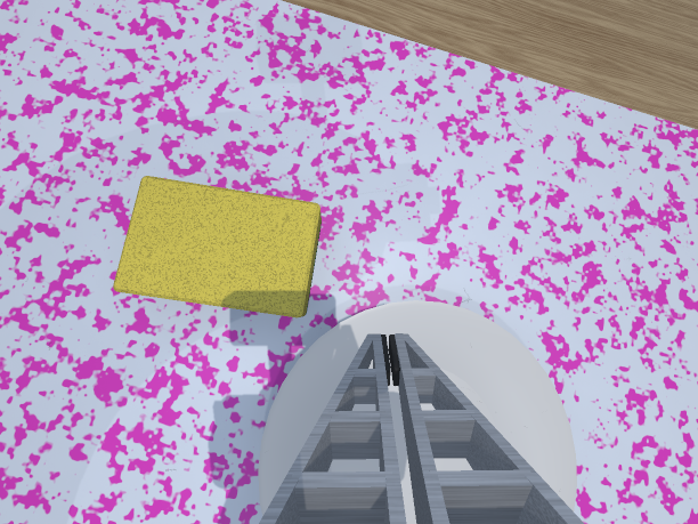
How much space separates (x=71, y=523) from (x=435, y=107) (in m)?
0.375

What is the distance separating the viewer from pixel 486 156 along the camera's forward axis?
9.98 inches

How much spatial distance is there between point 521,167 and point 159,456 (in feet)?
1.082

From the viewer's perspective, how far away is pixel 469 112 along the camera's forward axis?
0.258 meters

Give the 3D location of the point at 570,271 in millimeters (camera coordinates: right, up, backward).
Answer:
(169, -7, -243)

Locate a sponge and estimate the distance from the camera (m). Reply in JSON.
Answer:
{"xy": [220, 248], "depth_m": 0.197}

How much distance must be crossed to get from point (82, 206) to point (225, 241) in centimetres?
12.0

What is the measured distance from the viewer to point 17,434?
0.207 m

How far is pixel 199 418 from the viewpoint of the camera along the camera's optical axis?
0.702ft

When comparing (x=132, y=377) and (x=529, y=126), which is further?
(x=529, y=126)

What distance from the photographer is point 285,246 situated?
0.653ft

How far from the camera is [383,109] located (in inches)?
10.03

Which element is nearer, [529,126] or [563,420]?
[563,420]

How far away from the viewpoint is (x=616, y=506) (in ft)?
0.720

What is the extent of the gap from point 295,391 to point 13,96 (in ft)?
0.968

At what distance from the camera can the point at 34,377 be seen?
0.212 metres

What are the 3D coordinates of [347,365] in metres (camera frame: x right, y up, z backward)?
(-0.001, -0.069, -0.214)

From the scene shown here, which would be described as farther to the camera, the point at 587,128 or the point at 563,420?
the point at 587,128
